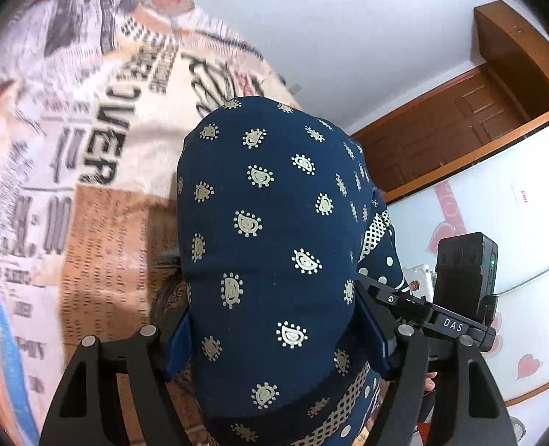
### Report the depth value at the wooden door at pixel <442, 136>.
1: 1.446 m
2: 0.729 m
1

### Report the depth value at the navy printed garment at pixel <273, 247>.
1: 0.079 m
2: 0.037 m
1

### Report the depth value at point <122, 198>.
1: 1.369 m
2: 0.704 m
3: 0.362 m
4: 0.186 m
4

### Report the depth value at the newsprint bedspread at pixel <104, 217>.
1: 0.170 m
2: 0.054 m
3: 0.079 m
4: 0.116 m
1

### Report the depth value at point <312, 107>.
1: 1.794 m
2: 6.033 m
3: 0.978 m
4: 3.290 m
1

